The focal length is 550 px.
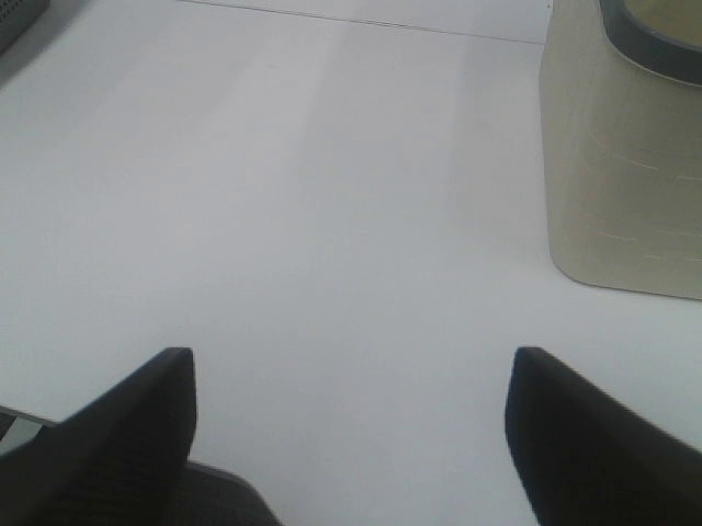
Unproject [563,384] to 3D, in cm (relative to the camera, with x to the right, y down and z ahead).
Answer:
(3.8, 2.5, 9.9)

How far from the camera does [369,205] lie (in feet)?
1.65

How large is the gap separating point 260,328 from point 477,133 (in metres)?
0.31

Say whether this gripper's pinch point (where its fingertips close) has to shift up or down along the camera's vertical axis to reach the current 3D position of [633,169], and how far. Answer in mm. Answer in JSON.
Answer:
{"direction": "up", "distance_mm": 78}

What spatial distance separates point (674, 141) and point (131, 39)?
62.2cm

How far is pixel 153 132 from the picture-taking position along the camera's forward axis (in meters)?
0.57

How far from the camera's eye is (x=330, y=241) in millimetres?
476

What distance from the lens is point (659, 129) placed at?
31.8 centimetres

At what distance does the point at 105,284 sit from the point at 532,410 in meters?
0.41

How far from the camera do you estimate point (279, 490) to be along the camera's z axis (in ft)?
1.13

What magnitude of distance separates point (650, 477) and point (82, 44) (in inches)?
30.14

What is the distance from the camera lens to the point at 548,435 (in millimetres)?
100

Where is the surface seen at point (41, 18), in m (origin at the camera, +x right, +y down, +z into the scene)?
(-0.405, -0.296, 0.724)

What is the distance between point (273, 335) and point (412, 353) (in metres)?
0.10

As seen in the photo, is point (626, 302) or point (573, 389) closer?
point (573, 389)

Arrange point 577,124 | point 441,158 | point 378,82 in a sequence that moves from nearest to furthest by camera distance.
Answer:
point 577,124 < point 441,158 < point 378,82

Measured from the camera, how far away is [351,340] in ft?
1.35

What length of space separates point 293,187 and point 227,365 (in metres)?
0.19

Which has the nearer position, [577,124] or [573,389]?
[573,389]

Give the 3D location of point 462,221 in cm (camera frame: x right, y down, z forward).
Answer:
(9.9, -2.0, 48.9)

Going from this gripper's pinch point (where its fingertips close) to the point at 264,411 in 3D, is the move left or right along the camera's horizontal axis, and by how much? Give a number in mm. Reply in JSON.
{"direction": "left", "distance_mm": 59}

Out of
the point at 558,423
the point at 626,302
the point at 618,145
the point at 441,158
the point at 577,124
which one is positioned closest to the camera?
the point at 558,423

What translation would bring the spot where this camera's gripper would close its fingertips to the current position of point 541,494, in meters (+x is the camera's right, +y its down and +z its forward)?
(0.036, 0.016, -0.016)

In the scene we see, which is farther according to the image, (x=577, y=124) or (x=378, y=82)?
(x=378, y=82)

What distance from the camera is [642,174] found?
1.129 feet

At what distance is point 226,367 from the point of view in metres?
0.40

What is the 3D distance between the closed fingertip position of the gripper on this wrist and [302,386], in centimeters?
27.9
